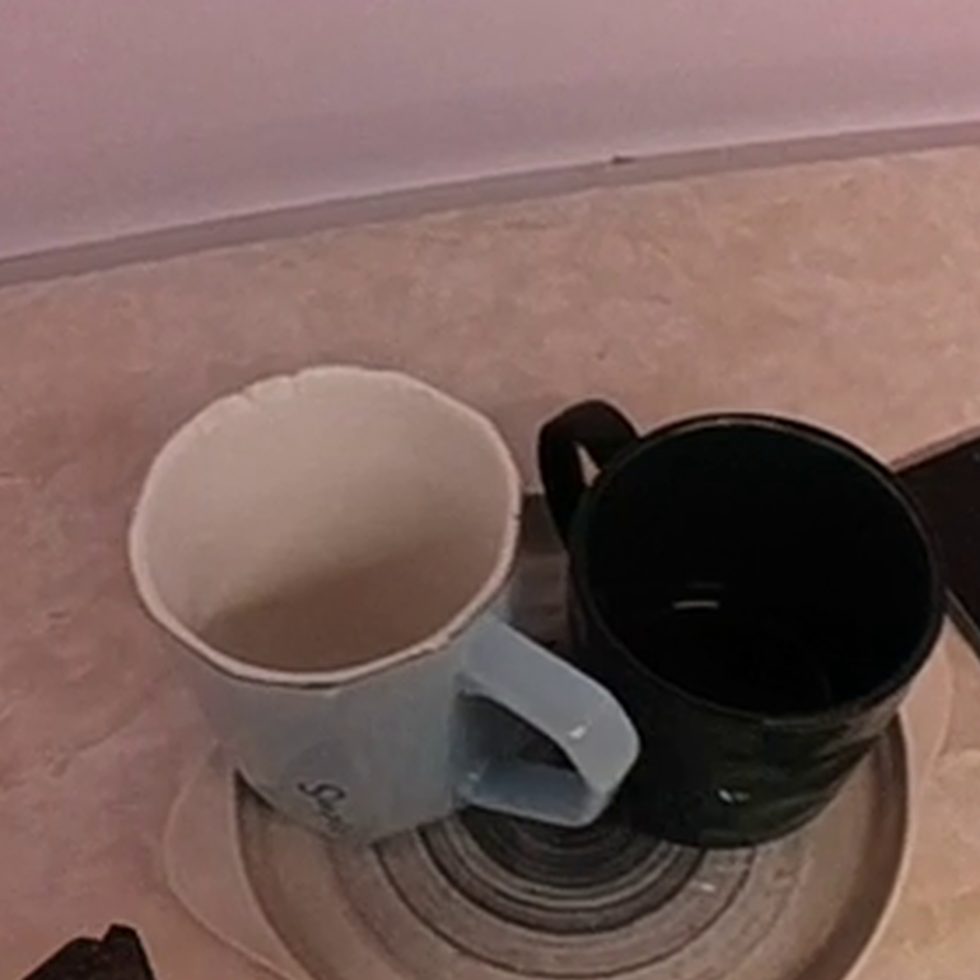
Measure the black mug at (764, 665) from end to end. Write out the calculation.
Physical size ≈ 10.6 cm
Edges: (722, 419), (792, 826)
Apparent size = √((792 − 722)² + (826 − 419)²) = 413 px
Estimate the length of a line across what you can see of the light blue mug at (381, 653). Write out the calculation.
Physical size ≈ 10.9 cm
Edges: (260, 381), (450, 806)
Apparent size = √((450 − 260)² + (806 − 381)²) = 466 px
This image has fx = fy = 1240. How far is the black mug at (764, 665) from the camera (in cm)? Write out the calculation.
Depth = focal length × physical size / apparent size = 1240 × 10.6 / 413 = 31.8 cm
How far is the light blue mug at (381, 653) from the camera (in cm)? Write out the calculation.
Depth = focal length × physical size / apparent size = 1240 × 10.9 / 466 = 29.0 cm
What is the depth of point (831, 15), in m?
0.54
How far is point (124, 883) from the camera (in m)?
0.30
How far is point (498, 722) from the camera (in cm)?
27.0
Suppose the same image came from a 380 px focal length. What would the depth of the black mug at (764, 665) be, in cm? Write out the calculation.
Depth = focal length × physical size / apparent size = 380 × 10.6 / 413 = 9.8 cm
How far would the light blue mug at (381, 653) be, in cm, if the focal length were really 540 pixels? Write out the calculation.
Depth = focal length × physical size / apparent size = 540 × 10.9 / 466 = 12.6 cm
